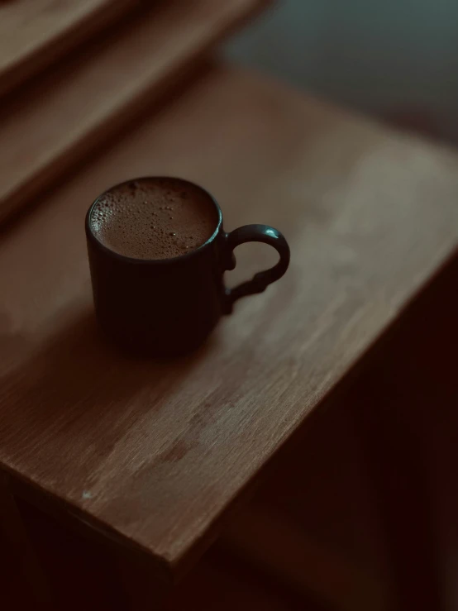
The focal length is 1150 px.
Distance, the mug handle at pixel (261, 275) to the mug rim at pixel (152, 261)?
Approximately 6.5 centimetres

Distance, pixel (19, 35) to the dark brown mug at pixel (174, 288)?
Approximately 19.6 centimetres

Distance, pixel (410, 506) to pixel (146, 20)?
Approximately 34.8 centimetres

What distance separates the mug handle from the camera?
Approximately 56.4 centimetres

